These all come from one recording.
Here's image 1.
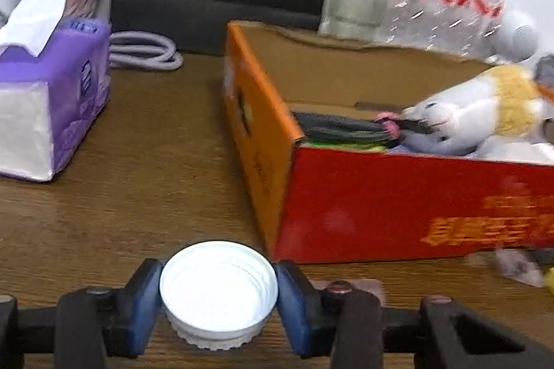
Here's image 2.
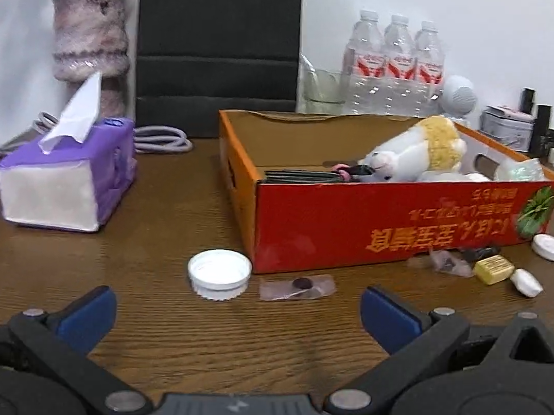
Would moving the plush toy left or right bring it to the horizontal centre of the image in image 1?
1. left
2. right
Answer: 1
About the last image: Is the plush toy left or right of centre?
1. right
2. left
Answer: 1
